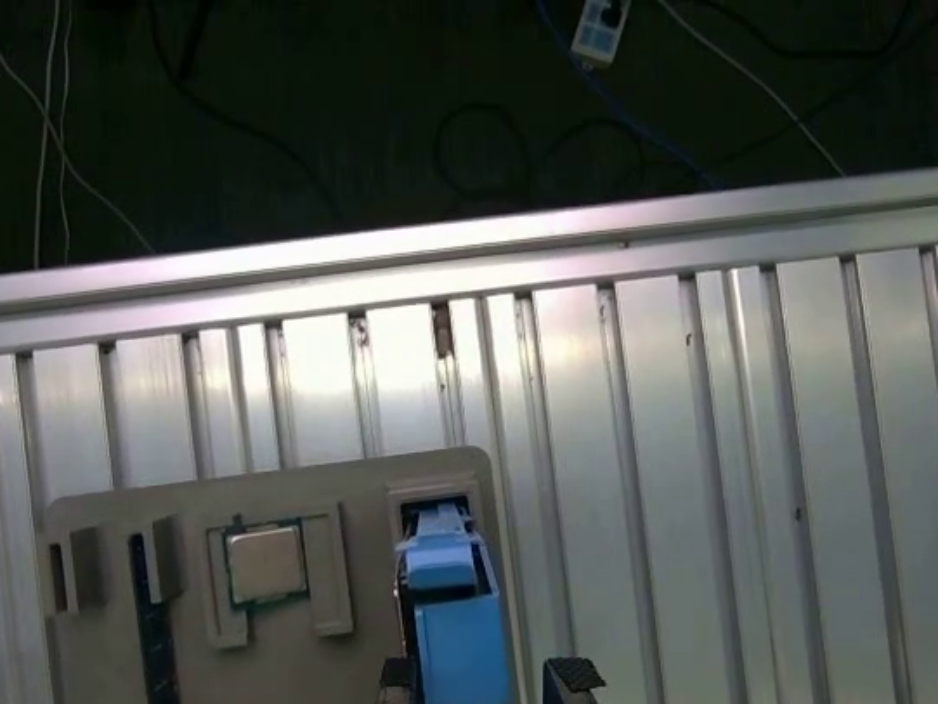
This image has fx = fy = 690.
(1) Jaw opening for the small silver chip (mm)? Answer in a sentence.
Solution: The width of the small silver chip is 33 millimetres.
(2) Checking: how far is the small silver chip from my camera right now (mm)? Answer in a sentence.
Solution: Seen from the camera, the small silver chip lies at a depth of 308 millimetres.
